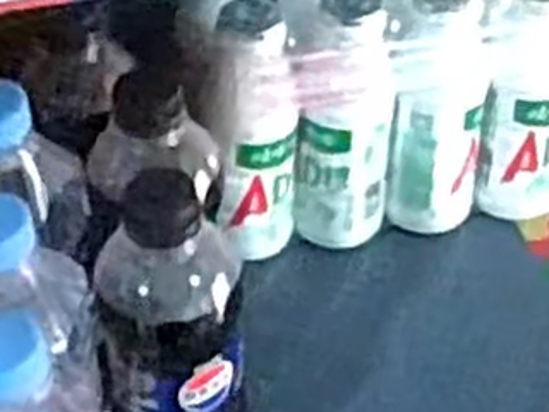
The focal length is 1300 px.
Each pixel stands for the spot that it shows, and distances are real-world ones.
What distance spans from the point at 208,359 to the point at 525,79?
0.23 meters

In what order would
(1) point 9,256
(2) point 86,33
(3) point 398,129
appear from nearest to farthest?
(1) point 9,256, (2) point 86,33, (3) point 398,129

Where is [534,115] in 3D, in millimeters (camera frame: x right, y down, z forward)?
(134, -47, 666)

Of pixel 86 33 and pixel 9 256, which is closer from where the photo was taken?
pixel 9 256

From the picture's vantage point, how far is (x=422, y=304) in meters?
0.67

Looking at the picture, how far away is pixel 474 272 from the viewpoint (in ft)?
2.26

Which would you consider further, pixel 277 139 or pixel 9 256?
pixel 277 139

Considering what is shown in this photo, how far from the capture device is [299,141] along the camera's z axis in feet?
2.16

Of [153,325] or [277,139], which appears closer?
[153,325]

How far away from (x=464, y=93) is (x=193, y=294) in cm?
20.2

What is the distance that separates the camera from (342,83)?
0.63m

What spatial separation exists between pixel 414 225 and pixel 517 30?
4.95 inches

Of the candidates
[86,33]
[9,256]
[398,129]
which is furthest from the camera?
[398,129]

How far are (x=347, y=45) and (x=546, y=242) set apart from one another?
0.44 meters

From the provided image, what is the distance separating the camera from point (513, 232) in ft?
2.36

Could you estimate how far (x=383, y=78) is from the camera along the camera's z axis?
0.64 meters

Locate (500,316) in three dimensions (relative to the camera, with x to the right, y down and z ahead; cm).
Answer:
(11.5, 5.6, 66.3)

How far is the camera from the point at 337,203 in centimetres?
67.9

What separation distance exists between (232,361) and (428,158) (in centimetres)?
16.9

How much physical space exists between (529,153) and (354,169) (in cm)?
9.7

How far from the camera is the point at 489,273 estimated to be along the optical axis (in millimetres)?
690

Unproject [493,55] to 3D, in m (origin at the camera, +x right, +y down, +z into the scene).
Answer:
(0.111, -0.076, 0.649)

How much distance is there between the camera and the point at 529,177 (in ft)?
2.28
